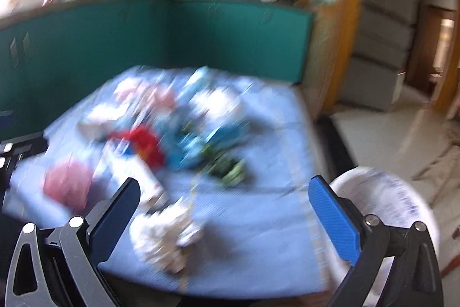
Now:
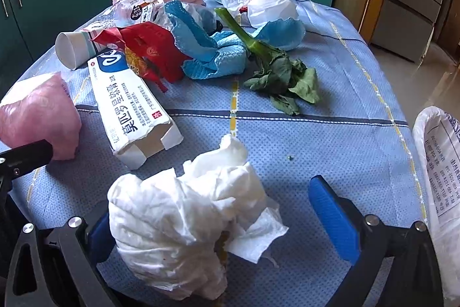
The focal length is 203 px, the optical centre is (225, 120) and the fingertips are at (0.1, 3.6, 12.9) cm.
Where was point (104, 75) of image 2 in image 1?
[117, 160]
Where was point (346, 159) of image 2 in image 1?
[256, 213]
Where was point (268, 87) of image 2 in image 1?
[215, 171]
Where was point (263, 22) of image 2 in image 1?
[216, 127]
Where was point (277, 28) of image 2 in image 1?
[226, 131]
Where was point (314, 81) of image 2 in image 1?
[242, 167]
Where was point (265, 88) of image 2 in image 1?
[214, 172]
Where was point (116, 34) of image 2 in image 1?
[125, 136]
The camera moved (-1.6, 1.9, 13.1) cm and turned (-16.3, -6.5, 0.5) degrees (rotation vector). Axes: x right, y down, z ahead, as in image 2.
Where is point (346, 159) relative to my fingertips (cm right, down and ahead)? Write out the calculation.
Same point in image 1: (256, 213)
Lens distortion: too large to triangulate
Depth ≈ 12.3 cm
Right of the camera ≈ 8.6 cm
Down from the camera ≈ 2.8 cm
From the fingertips = (right, down, depth) − fingertips = (8.6, 2.8, 12.3) − (0.1, 3.6, 12.9) = (8.5, -0.8, -0.6) cm
Between the fingers? no
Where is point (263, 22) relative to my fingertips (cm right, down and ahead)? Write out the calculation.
Same point in image 1: (216, 127)
Lens distortion: too large to triangulate
Depth ≈ 21.4 cm
Right of the camera ≈ 4.5 cm
Down from the camera ≈ -11.4 cm
From the fingertips = (right, down, depth) − fingertips = (4.5, -11.4, 21.4) − (0.1, 3.6, 12.9) = (4.4, -15.0, 8.5) cm
Between the fingers? no
